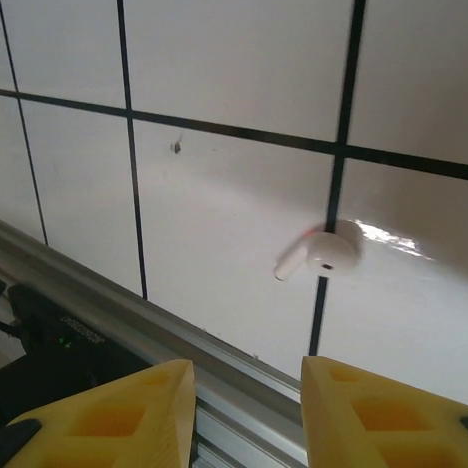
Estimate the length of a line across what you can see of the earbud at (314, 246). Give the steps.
Actual size ≈ 1.5 cm
Edges: (313, 232), (316, 272)
Size in the image = √((316 - 313)² + (272 - 232)²) = 40 px
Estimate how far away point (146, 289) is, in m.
0.212
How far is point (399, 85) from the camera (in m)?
0.105
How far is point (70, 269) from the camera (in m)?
0.287
